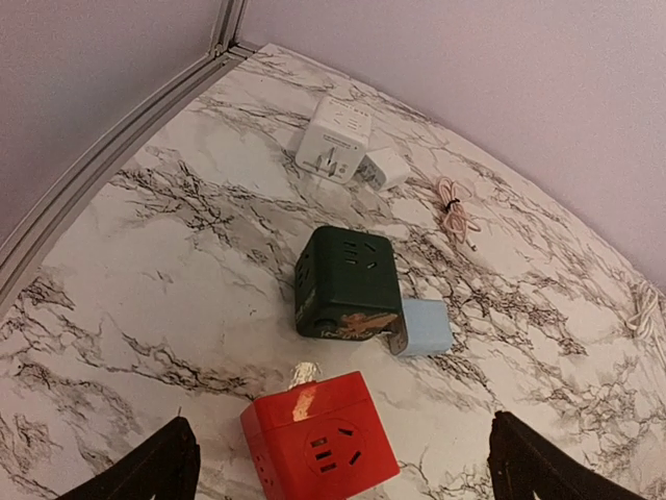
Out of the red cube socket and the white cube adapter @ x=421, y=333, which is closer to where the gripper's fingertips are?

the red cube socket

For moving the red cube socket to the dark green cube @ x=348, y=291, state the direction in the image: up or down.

up

